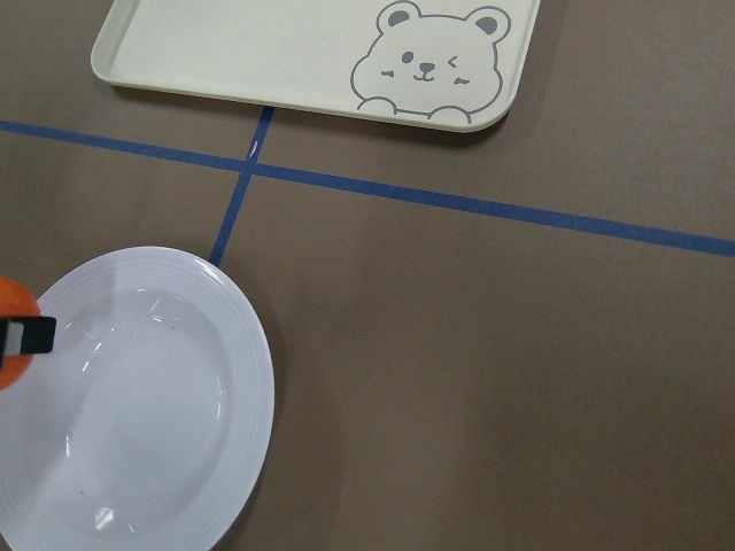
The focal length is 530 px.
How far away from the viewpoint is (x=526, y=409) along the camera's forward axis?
32.2cm

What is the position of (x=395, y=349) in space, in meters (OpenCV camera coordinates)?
(0.018, 0.050, 0.351)

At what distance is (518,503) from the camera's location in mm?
309

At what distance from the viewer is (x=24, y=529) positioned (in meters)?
0.344

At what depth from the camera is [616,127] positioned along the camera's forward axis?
0.354m

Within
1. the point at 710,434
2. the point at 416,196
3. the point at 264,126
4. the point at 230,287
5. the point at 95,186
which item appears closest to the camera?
the point at 710,434

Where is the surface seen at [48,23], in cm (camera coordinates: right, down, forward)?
(-31.9, -24.9, 52.6)

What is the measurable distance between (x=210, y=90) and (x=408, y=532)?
36.7 cm

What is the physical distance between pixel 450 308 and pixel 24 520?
1.026 ft

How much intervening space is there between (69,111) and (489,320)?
420mm

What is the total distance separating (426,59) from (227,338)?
0.827 ft

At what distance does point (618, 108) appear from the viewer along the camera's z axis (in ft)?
1.173

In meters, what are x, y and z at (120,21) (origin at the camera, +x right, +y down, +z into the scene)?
(-0.231, -0.235, 0.492)

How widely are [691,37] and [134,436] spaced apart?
471mm

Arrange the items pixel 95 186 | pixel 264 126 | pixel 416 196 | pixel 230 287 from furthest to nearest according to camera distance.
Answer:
pixel 95 186 → pixel 264 126 → pixel 416 196 → pixel 230 287

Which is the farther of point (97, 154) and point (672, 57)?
point (97, 154)

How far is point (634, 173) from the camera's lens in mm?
343

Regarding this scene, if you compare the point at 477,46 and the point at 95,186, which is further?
the point at 95,186

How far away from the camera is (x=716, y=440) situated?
293mm

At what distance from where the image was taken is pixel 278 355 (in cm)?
37.1

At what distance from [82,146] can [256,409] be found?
30.5 centimetres

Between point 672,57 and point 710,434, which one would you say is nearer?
point 710,434

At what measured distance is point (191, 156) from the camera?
0.436 meters
